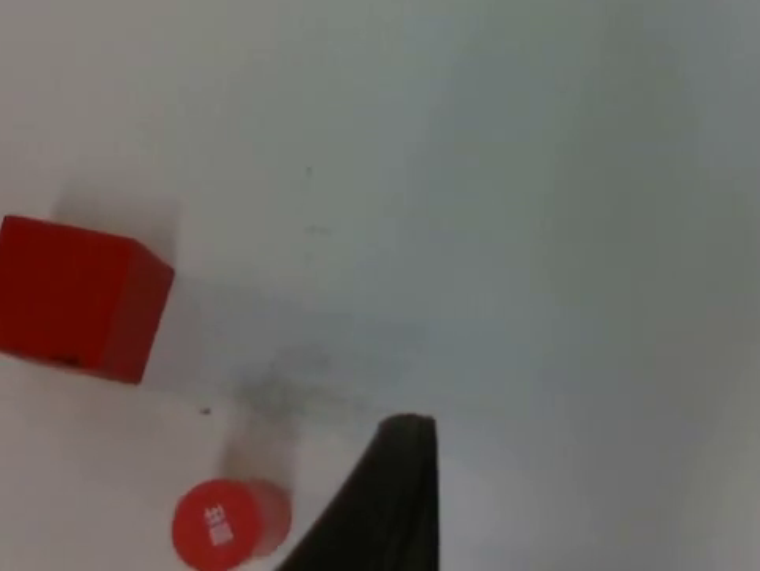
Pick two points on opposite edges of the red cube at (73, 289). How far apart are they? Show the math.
Physical size ≈ 4.9 cm
Opposite edges: (55, 364), (88, 229)
Apparent size = √((88 - 55)² + (364 - 229)²) = 139 px
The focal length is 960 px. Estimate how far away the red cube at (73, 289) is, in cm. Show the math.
Distance = focal length · physical size / apparent size = 960 · 4.9 / 139 = 33.8 cm
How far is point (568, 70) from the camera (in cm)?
43.5
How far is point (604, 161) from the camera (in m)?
0.421
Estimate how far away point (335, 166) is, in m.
0.417
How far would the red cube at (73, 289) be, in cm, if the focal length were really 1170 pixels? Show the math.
Distance = focal length · physical size / apparent size = 1170 · 4.9 / 139 = 41.2 cm
